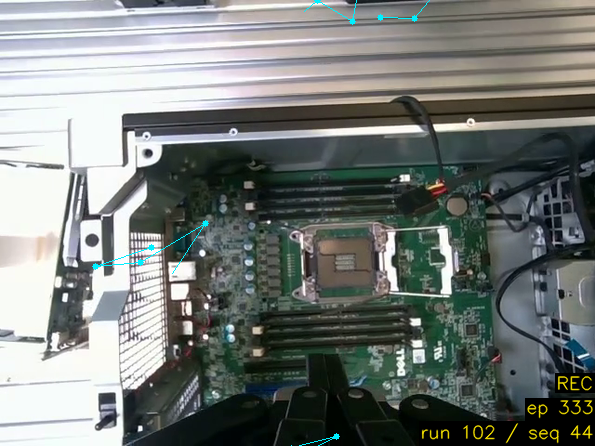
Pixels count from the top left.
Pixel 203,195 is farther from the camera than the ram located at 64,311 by 53 millimetres.
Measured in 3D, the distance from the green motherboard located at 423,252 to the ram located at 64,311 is 330 millimetres.
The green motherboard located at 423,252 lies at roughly 359 millimetres from the camera.
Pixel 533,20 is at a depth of 380 millimetres.
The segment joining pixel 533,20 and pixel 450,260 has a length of 283 millimetres.
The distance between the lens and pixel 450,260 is 307 millimetres.
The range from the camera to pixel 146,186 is 225 millimetres.
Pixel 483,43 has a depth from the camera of 379 millimetres.
